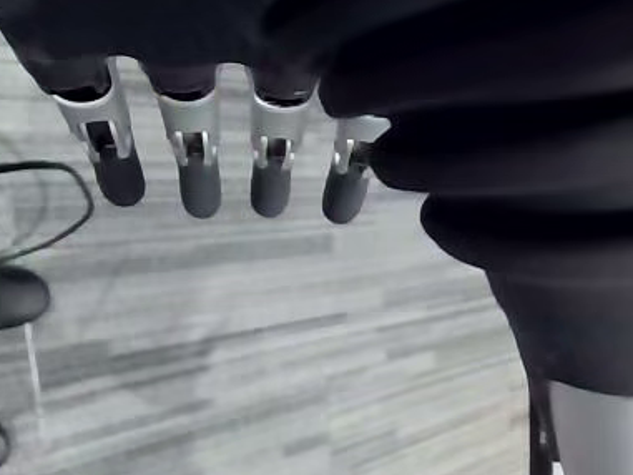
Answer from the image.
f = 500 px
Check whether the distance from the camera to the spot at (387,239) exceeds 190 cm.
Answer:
Nope
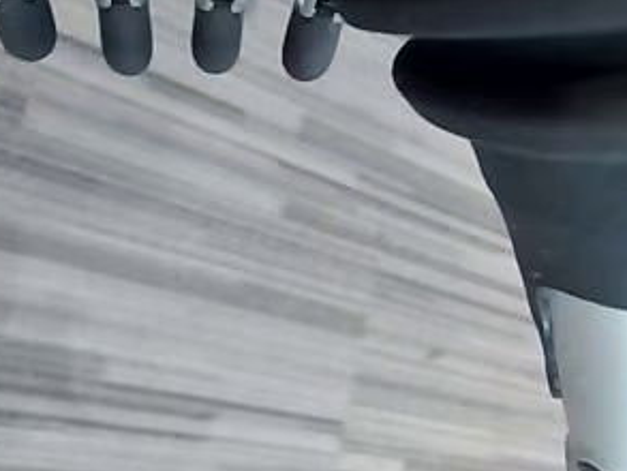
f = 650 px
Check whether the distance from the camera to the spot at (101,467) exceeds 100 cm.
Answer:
Nope
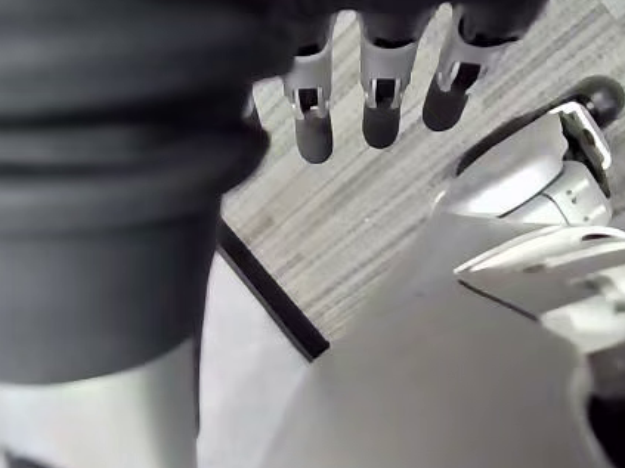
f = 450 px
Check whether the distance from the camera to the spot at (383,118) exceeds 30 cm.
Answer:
Nope
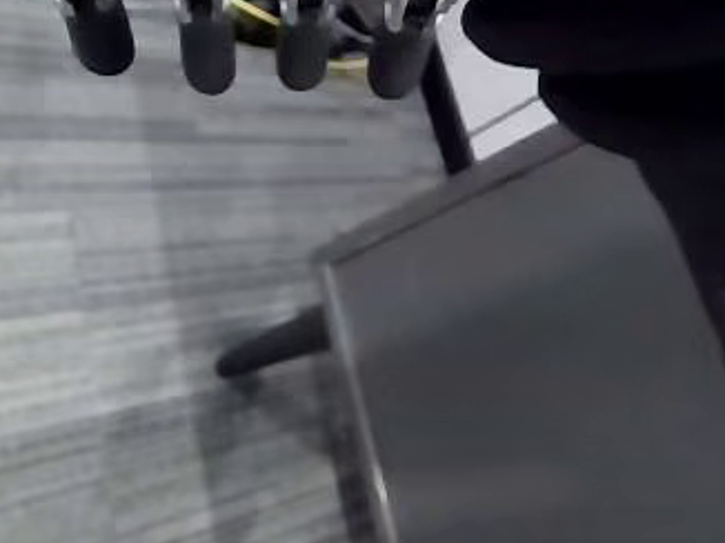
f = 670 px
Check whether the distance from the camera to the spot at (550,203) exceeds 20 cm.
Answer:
Yep
